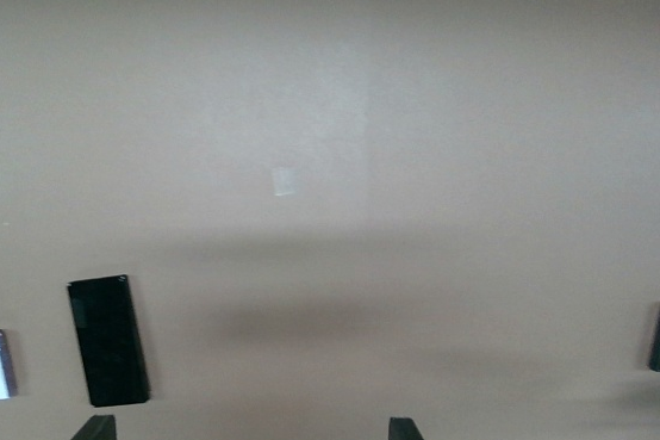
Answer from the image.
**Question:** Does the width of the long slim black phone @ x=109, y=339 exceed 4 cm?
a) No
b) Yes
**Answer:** b) Yes

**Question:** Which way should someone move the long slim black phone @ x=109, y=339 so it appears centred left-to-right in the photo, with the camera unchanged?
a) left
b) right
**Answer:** b) right

